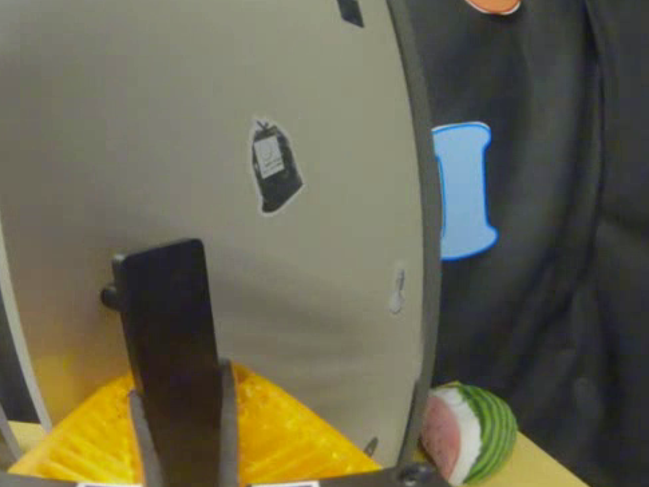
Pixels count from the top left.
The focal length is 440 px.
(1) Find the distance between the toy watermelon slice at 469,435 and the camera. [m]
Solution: ~0.32 m
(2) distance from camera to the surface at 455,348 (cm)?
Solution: ~52 cm
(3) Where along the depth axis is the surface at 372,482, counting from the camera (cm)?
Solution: ~8 cm
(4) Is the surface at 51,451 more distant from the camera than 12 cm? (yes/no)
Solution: No
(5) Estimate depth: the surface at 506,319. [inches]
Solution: ~20 in
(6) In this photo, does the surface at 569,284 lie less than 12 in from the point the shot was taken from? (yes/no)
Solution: No
